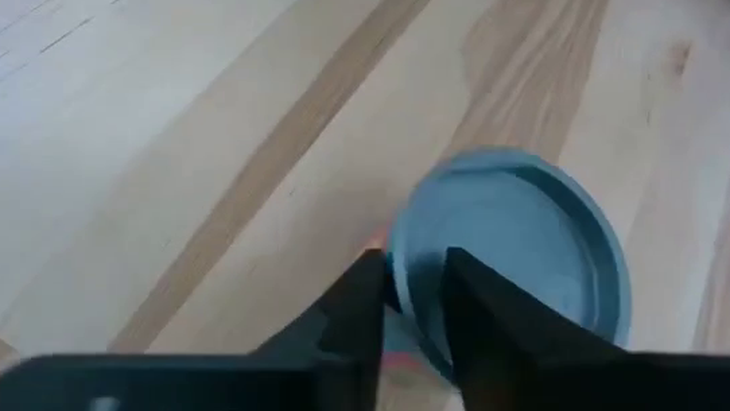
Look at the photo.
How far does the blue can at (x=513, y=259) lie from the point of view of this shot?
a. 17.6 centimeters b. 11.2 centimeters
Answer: b
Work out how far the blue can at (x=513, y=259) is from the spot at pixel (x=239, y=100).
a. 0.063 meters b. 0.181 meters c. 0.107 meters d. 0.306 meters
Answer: c
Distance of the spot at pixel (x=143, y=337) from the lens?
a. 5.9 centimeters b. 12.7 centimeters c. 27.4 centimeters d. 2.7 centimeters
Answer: b
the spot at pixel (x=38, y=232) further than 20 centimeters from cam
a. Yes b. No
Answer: b
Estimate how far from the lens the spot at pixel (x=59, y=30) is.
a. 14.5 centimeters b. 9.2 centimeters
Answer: a
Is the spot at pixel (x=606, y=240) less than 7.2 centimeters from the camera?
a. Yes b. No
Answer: b
